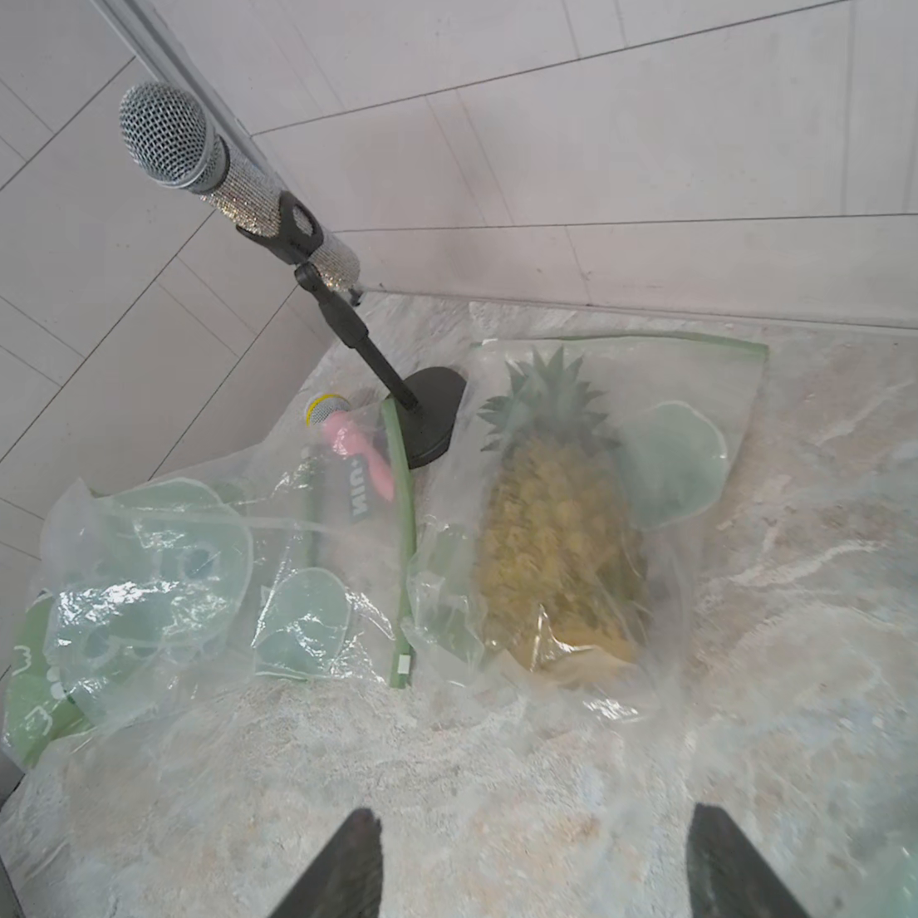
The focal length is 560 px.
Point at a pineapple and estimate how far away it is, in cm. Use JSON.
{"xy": [560, 581], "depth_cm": 30.9}
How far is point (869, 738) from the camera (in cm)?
30.9
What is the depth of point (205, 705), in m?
0.535
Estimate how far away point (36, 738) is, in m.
0.531
